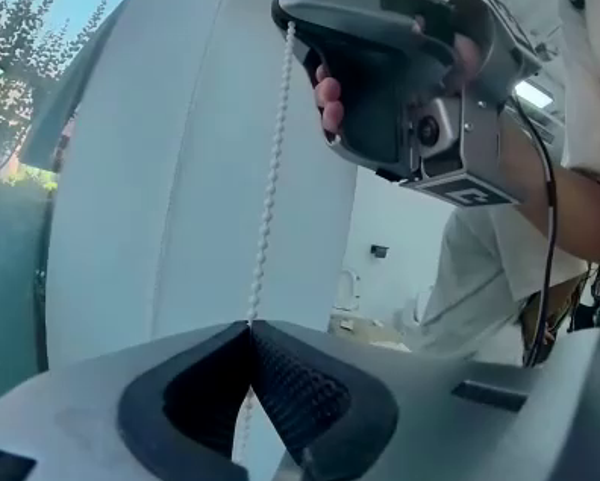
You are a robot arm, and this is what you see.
viewer distance to the surface at <431, 119>:
12 centimetres
the surface at <405, 208> z-depth:
268 centimetres
viewer distance to the surface at <178, 346>:
8 centimetres
